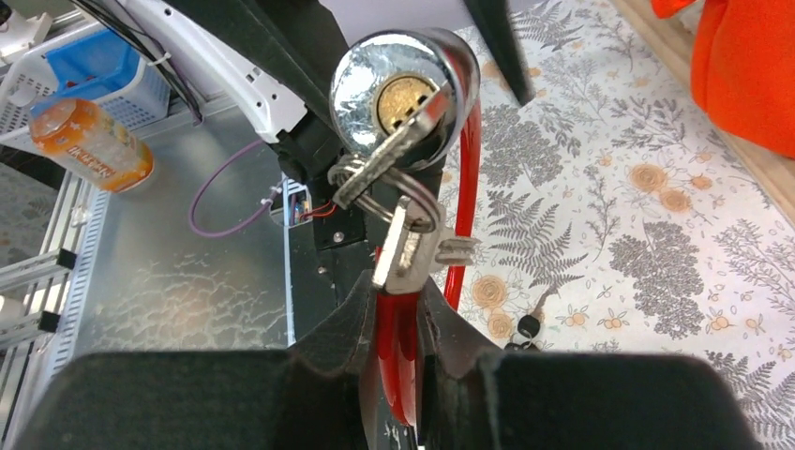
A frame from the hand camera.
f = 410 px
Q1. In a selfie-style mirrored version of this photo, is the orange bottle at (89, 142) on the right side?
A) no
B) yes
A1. B) yes

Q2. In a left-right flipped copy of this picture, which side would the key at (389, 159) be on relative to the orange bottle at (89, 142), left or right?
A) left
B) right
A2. A) left

